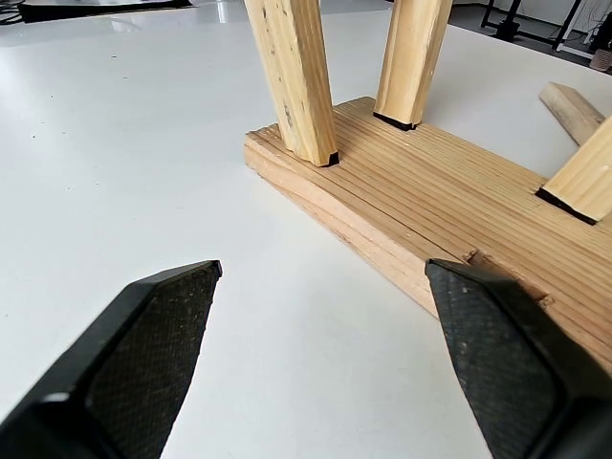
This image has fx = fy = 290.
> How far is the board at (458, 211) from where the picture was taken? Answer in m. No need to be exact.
0.18 m
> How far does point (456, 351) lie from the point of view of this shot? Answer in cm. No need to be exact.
8 cm
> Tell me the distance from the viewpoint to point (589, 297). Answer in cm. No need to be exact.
14 cm
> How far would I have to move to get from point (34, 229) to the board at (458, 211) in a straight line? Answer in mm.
261 mm
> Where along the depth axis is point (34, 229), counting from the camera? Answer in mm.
178 mm
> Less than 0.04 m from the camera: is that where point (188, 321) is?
no
